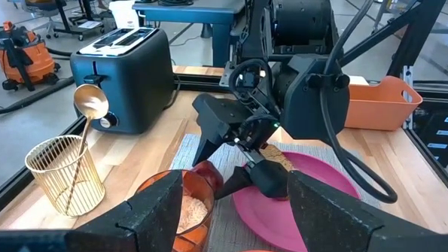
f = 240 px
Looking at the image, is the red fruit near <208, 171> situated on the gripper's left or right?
left
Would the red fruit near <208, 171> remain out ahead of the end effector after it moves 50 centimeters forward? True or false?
false
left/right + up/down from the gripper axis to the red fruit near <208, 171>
1.8 centimeters left / 11.6 centimeters down
